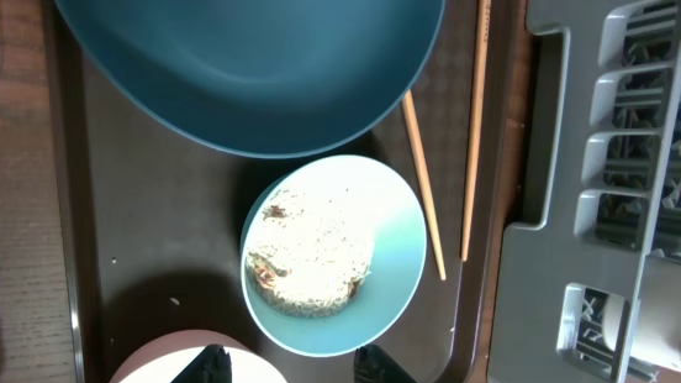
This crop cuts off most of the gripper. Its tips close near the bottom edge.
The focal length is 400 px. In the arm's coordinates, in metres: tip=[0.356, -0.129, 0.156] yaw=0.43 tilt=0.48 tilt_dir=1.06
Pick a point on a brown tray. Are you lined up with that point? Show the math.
Brown tray: at (158, 193)
Where the gripper would land: (183, 233)
Gap right in the image ≈ -0.013 m
Gap up in the image ≈ 0.025 m
Image right, in the arm's axes = (cos(yaw), sin(yaw)) = (cos(0.43), sin(0.43)) = (0.909, 0.417)
Image up, in the arm's axes = (-sin(yaw), cos(yaw)) = (-0.417, 0.909)
Move = gap right * image right + gap up * image up = -0.013 * (0.909, 0.417) + 0.025 * (-0.417, 0.909) = (-0.022, 0.017) m
Target = tip + move = (0.356, -0.129) + (-0.022, 0.017) = (0.334, -0.112) m
Distance to move = sqrt((-0.022)^2 + 0.017^2) = 0.028 m
Lined up (within 0.02 m)? 0.028 >= 0.02, so no
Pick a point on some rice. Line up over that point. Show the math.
Rice: at (312, 242)
Where the gripper would land: (183, 233)
Gap right in the image ≈ 0.080 m
Gap up in the image ≈ -0.009 m
Image right, in the arm's axes = (cos(yaw), sin(yaw)) = (cos(0.43), sin(0.43)) = (0.909, 0.417)
Image up, in the arm's axes = (-sin(yaw), cos(yaw)) = (-0.417, 0.909)
Move = gap right * image right + gap up * image up = 0.080 * (0.909, 0.417) + (-0.009) * (-0.417, 0.909) = (0.076, 0.025) m
Target = tip + move = (0.356, -0.129) + (0.076, 0.025) = (0.432, -0.104) m
Distance to move = sqrt(0.076^2 + 0.025^2) = 0.080 m
Lined up already (within 0.02 m)? 0.080 >= 0.02, so no
